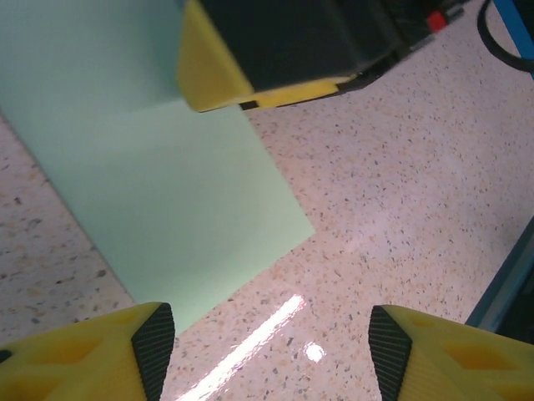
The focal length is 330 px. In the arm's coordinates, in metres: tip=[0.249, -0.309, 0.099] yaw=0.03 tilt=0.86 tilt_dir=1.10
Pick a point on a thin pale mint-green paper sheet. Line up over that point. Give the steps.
Thin pale mint-green paper sheet: pixel (177, 191)
Spot straight below the gripper: (188, 303)
Offset right in the picture ≈ -0.010 m
Offset up in the picture ≈ 0.059 m
Picture right, in the arm's axes = (cos(yaw), sin(yaw)) = (cos(0.03), sin(0.03)) = (1.000, 0.030)
Picture up, in the arm's axes = (-sin(yaw), cos(yaw)) = (-0.030, 1.000)
Move = offset right · picture right + offset up · picture up = -0.010 · (1.000, 0.030) + 0.059 · (-0.030, 1.000) = (-0.012, 0.059) m
New position = tip + move = (0.249, -0.309) + (-0.012, 0.059) = (0.237, -0.250) m
Length of the move = √((-0.012)² + 0.059²) = 0.060 m
Lined up to begin with (within 0.02 m)? 0.060 ≥ 0.02, so no
